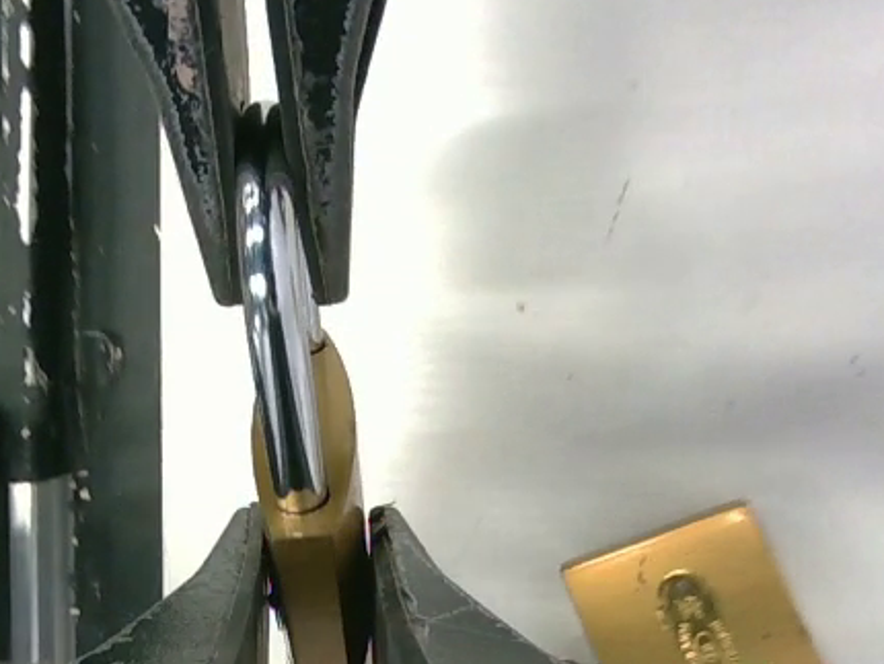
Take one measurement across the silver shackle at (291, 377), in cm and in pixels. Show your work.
Real size ≈ 4.8 cm
Edge pixels: (254, 150), (313, 507)
Size in pixels = √((313 − 254)² + (507 − 150)²) = 362 px
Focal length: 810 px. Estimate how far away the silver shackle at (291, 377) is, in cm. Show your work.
Distance from the camera = focal length × real size ÷ size in pixels = 810 × 4.8 ÷ 362 = 10.7 cm
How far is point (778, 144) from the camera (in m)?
0.186
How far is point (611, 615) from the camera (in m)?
0.188
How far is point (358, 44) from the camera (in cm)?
9.0
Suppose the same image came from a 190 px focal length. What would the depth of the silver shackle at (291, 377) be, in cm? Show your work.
Distance from the camera = focal length × real size ÷ size in pixels = 190 × 4.8 ÷ 362 = 2.5 cm
